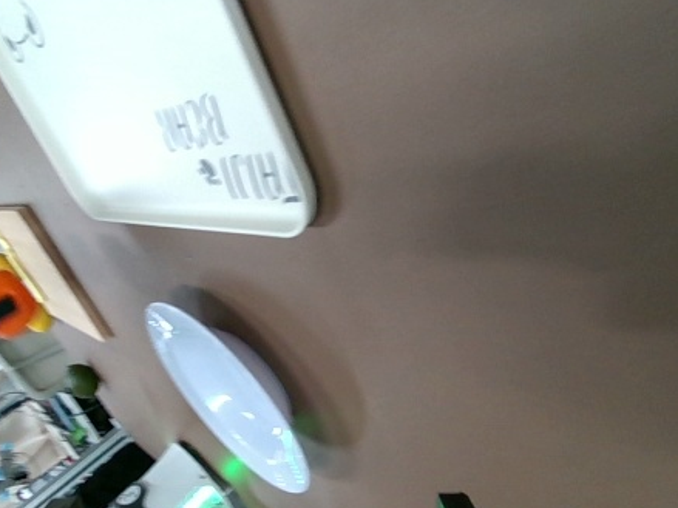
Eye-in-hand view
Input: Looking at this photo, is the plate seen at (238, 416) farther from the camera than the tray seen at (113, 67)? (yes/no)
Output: Yes
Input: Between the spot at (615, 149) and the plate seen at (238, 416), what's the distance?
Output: Approx. 491 millimetres
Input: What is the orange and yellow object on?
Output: It is on a wooden board.
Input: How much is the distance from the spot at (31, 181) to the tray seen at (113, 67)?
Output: Approx. 420 millimetres
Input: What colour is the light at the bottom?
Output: The light is green.
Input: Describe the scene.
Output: A brown surface holds a white tray with lettering and a shallow white dish. At the left edge there is a wooden board with an orange and yellow object, and a round green item nearby. The lower left corner is cluttered, and a white device there glows green.
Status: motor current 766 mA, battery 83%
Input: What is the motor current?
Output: 766 mA
